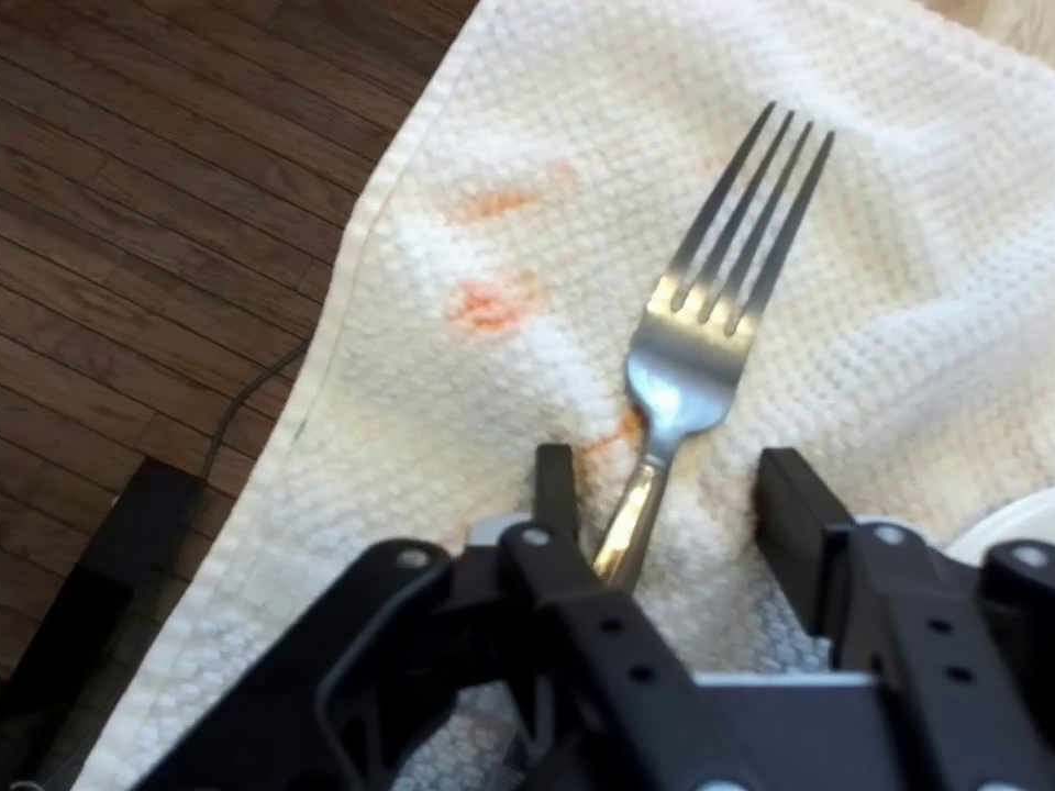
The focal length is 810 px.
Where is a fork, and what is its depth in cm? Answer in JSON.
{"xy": [692, 338], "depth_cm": 18.6}
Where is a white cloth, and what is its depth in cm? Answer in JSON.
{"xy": [986, 364], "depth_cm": 19.3}
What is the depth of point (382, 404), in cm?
17.7
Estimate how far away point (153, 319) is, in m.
1.114
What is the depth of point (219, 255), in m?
1.151
